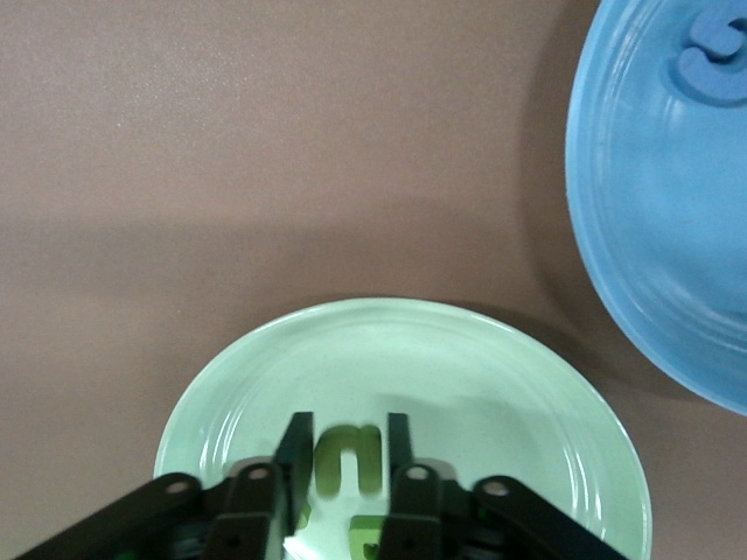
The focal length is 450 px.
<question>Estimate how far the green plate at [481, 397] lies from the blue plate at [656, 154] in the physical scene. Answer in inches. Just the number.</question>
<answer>4.4</answer>
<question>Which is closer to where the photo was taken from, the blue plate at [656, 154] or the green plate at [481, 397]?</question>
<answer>blue plate</answer>
